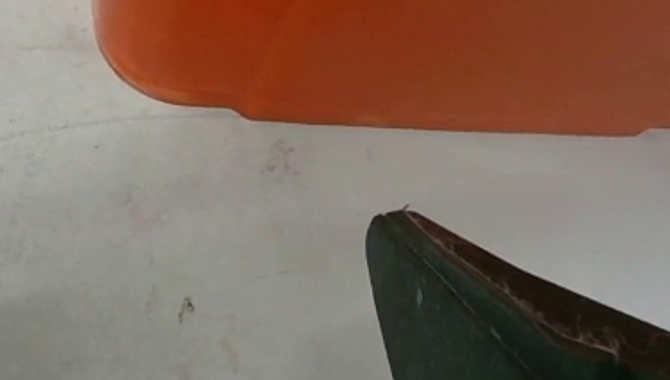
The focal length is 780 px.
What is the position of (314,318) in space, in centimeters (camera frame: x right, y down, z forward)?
(-0.7, 3.5, 22.2)

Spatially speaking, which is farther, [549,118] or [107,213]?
[549,118]

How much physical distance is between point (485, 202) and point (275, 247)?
0.244 ft

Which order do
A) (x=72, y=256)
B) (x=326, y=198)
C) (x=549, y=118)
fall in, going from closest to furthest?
(x=72, y=256) → (x=326, y=198) → (x=549, y=118)

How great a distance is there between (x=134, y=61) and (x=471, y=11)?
3.65 inches

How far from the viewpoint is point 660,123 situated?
294 mm

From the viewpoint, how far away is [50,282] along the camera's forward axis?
0.643 feet

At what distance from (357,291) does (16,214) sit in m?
0.099

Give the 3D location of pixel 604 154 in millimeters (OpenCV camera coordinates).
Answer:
(90, -13, 290)

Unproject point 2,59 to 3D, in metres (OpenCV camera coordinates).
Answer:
(-0.099, -0.038, 0.215)

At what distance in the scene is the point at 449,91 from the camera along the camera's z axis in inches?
9.39

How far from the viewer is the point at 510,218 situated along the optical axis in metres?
0.263

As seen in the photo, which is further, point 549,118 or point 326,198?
point 549,118

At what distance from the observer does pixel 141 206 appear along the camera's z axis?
21.5cm

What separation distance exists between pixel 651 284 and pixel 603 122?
0.178 feet

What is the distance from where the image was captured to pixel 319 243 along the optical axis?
0.232m

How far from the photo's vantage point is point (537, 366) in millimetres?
93

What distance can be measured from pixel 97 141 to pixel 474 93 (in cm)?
11.3

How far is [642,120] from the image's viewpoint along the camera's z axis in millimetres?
285

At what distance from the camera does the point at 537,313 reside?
100 millimetres

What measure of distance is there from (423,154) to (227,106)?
0.220ft

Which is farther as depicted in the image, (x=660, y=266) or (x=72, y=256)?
(x=660, y=266)

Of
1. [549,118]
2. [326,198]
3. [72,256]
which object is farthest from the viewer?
[549,118]
